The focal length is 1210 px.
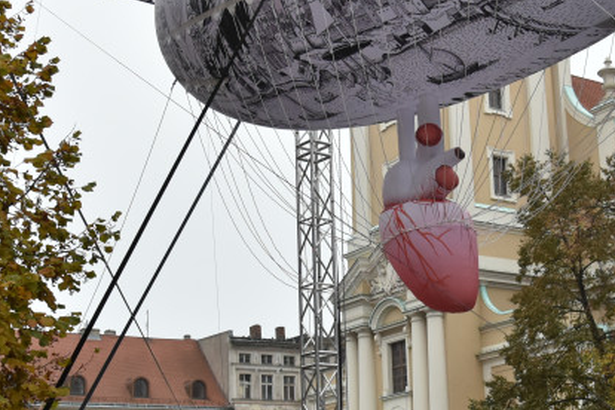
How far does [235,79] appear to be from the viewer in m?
11.3

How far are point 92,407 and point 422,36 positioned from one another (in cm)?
6205

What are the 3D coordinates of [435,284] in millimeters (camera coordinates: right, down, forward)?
(1057, 653, 9883)

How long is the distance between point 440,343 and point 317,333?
94.3 ft

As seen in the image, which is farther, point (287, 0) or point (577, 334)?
point (577, 334)

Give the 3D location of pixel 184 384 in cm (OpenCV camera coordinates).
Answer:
(-758, 1113, 7537)

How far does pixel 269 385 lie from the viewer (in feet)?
253

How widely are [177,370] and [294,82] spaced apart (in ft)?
219

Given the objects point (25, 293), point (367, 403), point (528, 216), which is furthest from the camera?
point (367, 403)

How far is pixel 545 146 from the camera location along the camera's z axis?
44106 mm

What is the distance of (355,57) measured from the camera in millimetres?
10170

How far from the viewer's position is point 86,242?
28.1 ft

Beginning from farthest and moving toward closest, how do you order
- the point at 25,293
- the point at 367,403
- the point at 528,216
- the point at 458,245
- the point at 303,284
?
1. the point at 367,403
2. the point at 528,216
3. the point at 303,284
4. the point at 458,245
5. the point at 25,293

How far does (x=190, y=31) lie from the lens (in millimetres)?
11399

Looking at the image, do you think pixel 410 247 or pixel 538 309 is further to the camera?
pixel 538 309

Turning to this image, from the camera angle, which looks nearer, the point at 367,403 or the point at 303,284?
the point at 303,284

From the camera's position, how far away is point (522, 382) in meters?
30.7

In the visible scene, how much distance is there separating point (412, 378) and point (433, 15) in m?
38.1

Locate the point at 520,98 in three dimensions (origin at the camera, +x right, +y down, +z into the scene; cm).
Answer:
(704, -350, 3982)

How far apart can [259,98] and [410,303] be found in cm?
3541

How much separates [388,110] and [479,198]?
29.5 meters

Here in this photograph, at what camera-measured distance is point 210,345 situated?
78725mm

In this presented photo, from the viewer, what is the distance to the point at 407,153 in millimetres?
10383
